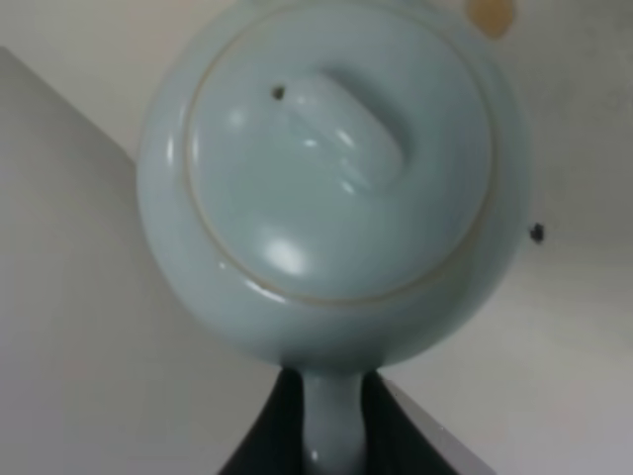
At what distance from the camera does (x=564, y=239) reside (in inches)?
9.07

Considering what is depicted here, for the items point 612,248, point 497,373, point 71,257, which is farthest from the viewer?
point 71,257

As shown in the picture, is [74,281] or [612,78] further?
[74,281]

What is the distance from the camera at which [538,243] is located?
241 mm

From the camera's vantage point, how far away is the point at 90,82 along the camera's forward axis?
43.2 cm

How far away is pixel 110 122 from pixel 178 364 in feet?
0.62

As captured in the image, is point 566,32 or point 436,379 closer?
point 566,32

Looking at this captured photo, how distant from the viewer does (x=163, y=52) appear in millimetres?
340

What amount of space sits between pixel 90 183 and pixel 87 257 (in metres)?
0.07

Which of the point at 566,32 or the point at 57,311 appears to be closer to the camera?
the point at 566,32

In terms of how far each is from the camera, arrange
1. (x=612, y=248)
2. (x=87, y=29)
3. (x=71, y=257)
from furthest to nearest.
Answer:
(x=71, y=257)
(x=87, y=29)
(x=612, y=248)

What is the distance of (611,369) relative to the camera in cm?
26.1

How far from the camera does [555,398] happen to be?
11.89 inches

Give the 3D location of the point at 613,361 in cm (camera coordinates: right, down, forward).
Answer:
(12.7, 5.4, 25.7)

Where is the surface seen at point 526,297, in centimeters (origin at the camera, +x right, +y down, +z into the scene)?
(9.3, 2.8, 26.6)

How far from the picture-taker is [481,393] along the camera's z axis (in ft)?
1.14

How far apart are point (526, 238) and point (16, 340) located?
0.35 meters

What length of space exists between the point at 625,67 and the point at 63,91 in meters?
0.42

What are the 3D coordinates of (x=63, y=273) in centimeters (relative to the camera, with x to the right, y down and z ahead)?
(-18.7, 2.9, 45.3)

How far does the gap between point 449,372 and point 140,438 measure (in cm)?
21.1

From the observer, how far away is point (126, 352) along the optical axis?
1.423 ft

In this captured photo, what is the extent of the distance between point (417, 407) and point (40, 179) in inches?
13.29

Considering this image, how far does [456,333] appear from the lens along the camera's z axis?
323 millimetres
